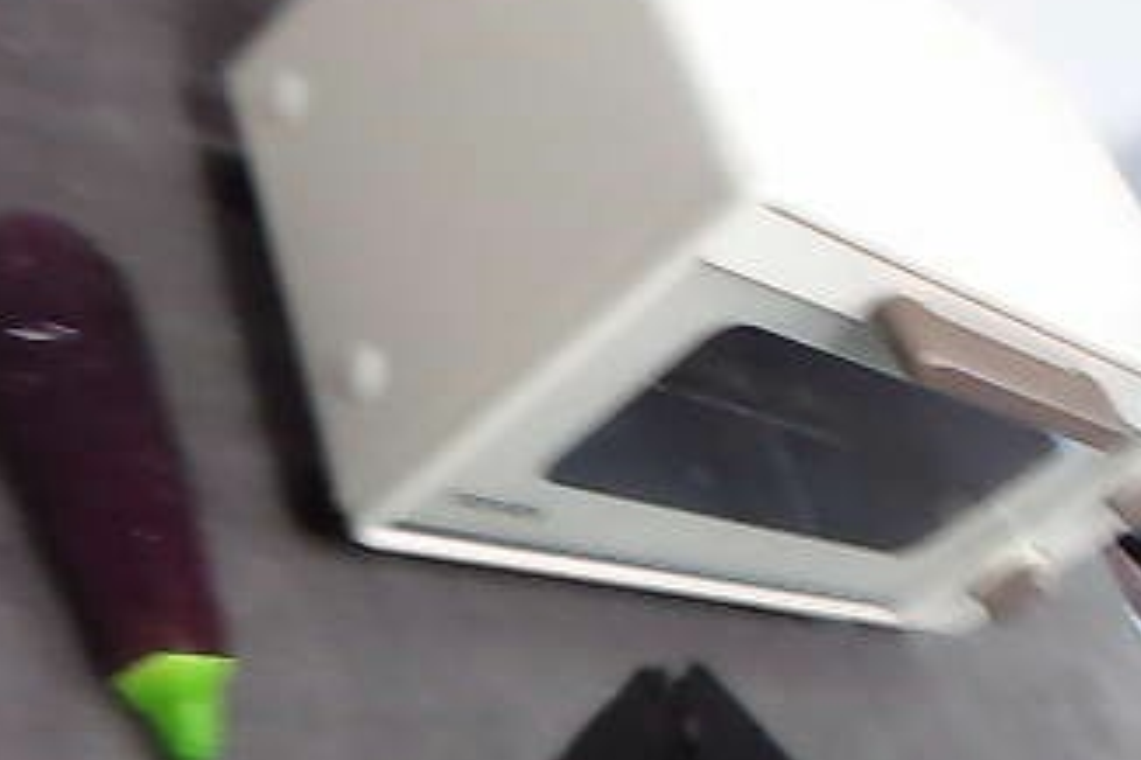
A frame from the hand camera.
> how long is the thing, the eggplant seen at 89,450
16.3 centimetres.
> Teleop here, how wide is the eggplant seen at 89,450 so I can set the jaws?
4.3 centimetres.
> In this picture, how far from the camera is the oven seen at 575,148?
44.5 centimetres.
